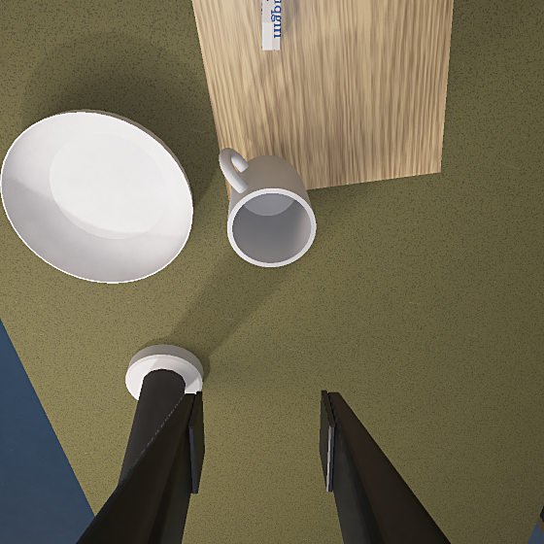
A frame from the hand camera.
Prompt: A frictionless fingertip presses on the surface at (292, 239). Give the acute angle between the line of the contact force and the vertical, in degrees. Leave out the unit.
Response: 89

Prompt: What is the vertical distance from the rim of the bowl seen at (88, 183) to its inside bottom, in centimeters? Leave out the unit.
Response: 3.7

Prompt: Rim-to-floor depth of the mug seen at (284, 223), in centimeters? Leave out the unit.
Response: 8.2

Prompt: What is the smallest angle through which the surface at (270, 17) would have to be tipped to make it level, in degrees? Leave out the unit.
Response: 0

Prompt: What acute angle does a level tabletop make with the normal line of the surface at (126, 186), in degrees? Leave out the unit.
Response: 90

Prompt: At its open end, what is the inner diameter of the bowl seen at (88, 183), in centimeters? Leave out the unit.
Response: 15.8

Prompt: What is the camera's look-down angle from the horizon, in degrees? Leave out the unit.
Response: 57

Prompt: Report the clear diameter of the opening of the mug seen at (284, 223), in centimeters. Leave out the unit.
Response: 6.4

